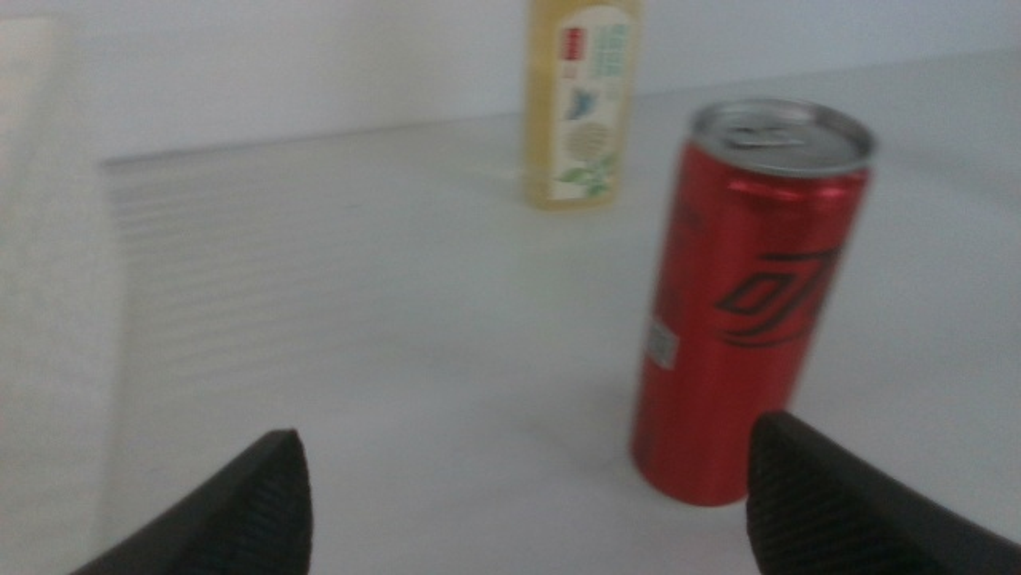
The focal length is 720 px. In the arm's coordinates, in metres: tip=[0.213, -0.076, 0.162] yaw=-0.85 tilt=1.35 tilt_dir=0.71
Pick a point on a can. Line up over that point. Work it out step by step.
Can: pixel (748, 299)
Where the gripper would land: below the picture
Gap right in the picture ≈ 0.071 m
Gap up in the picture ≈ 0.100 m
Picture right, in the arm's axes = (cos(yaw), sin(yaw)) = (cos(-0.85), sin(-0.85)) = (0.660, -0.751)
Picture up, in the arm's axes = (-sin(yaw), cos(yaw)) = (0.751, 0.660)
Move = gap right × picture right + gap up × picture up = 0.071 × (0.660, -0.751) + 0.100 × (0.751, 0.660) = (0.122, 0.013) m
Target = tip + move = (0.213, -0.076) + (0.122, 0.013) = (0.335, -0.063) m
Length of the move = √(0.122² + 0.013²) = 0.123 m
Lined up to begin with (within 0.02 m)? 0.123 ≥ 0.02, so no
